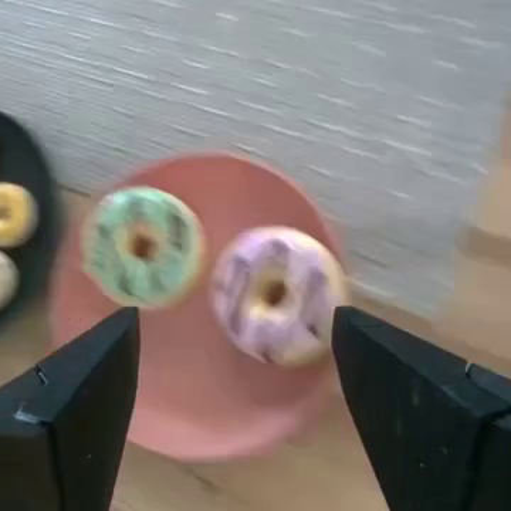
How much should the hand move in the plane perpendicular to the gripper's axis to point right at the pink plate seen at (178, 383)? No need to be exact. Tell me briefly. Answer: You'd go 3 centimetres to the left and 14 centimetres down.
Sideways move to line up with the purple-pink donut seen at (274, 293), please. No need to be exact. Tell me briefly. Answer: Looks like 3 centimetres to the right.
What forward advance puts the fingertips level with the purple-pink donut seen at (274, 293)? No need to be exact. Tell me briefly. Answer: Approximately 16 centimetres.
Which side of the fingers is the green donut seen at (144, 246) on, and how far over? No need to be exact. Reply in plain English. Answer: 5 centimetres to the left to line up with the green donut seen at (144, 246).
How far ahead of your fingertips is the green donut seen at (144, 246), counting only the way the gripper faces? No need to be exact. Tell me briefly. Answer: 20 centimetres.
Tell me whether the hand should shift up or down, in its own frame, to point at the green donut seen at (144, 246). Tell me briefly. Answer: Move down.
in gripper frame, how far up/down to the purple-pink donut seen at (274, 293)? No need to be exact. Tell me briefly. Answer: Go 7 centimetres down.
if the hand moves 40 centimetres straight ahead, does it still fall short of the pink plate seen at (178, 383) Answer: no
